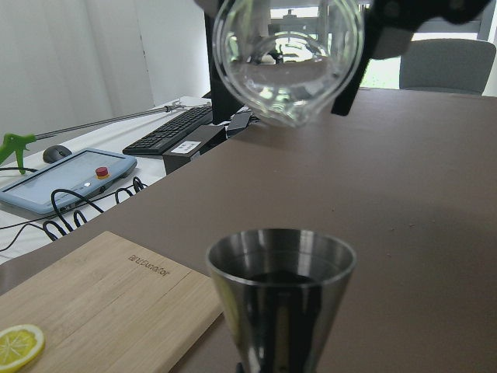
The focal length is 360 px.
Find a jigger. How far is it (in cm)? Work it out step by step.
Pixel: (279, 299)
Edges: (220, 300), (342, 300)
Apparent span = 342 − 220 = 122 px
Physical span ≈ 3.8 cm
Distance from the camera = focal length × physical span / apparent span = 360 × 3.8 / 122 = 11.2 cm
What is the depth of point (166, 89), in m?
2.369
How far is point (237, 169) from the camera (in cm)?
73.4
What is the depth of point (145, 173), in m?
0.979
